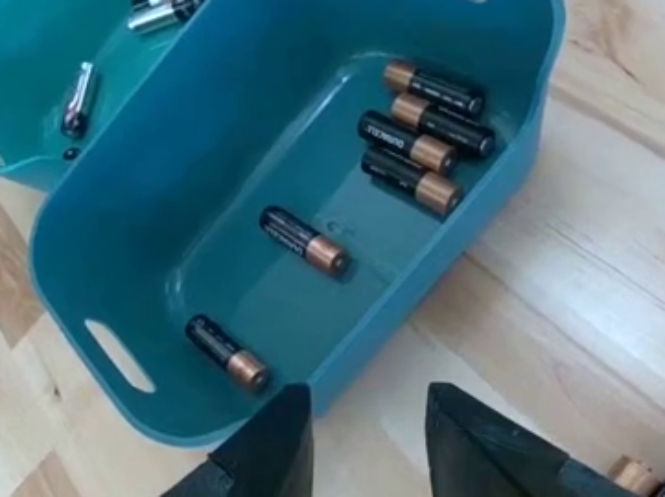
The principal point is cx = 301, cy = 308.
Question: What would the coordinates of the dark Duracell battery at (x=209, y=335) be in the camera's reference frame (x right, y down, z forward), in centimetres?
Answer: (-4.7, 1.1, 28.2)

